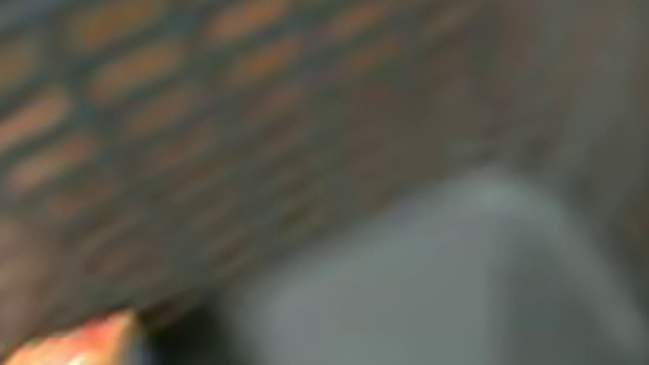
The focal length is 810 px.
Q1. Give the depth of the spot at pixel (595,152) relative to the camera. No need to be exact. Say it as you would aloud.
A1. Thirty-seven centimetres

Q2. Give the depth of the spot at pixel (205,324) relative to the camera. No need to be exact. Say it as you would aloud.
A2. Thirty-nine centimetres

Q3. Give the depth of the spot at pixel (543,75) relative to the camera. No need to be exact. Say it as you would aloud.
A3. Thirty-five centimetres

Q4. Give the depth of the spot at pixel (329,83) relative to the camera. No need to be exact. Say it as you would aloud.
A4. Thirty centimetres

Q5. Give the depth of the spot at pixel (28,269) relative to the camera. No need to be exact. Say it as you would aloud.
A5. Twenty-nine centimetres

Q6. Give the depth of the spot at pixel (90,75) relative to the camera. No need to be exact. Say it as you would aloud.
A6. Twenty-four centimetres

Q7. So how far away from us is the spot at pixel (627,98) in this picture? No need to be exact. Say it as you would aloud.
A7. Thirty-three centimetres

